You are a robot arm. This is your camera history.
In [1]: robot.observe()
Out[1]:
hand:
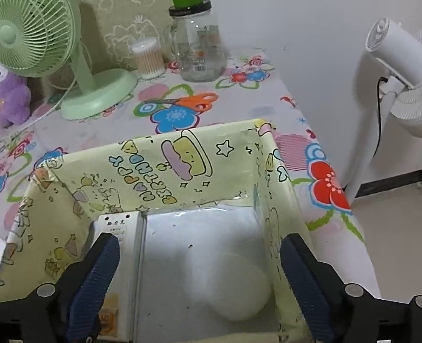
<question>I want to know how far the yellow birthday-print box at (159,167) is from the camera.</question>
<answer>About 0.205 metres.</answer>
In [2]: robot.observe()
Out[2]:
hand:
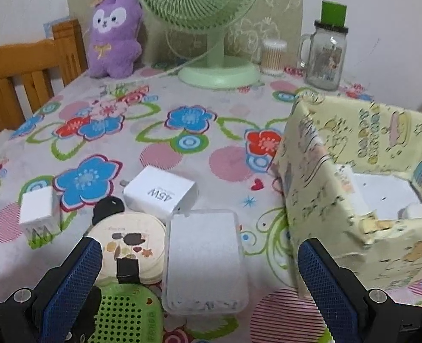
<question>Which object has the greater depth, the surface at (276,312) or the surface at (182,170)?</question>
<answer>Probably the surface at (182,170).</answer>
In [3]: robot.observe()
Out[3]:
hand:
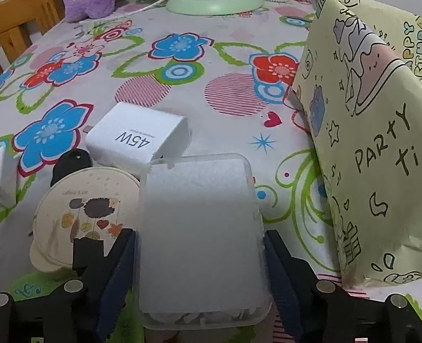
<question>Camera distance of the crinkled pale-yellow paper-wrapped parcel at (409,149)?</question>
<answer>Depth: 0.065 metres.</answer>
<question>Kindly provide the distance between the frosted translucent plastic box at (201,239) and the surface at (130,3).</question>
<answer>I'd say 0.535 metres.</answer>
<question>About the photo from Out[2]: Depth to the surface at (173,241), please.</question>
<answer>Maybe 0.187 metres.</answer>
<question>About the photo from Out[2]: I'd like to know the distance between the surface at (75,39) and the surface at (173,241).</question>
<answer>0.609 metres</answer>
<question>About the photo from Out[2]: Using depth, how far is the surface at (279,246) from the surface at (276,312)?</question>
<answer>It's about 0.061 metres.</answer>
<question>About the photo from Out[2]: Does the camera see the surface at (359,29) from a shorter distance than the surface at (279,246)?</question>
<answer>No.</answer>
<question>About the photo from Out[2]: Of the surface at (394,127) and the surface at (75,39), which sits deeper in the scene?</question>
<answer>I'd go with the surface at (75,39).</answer>
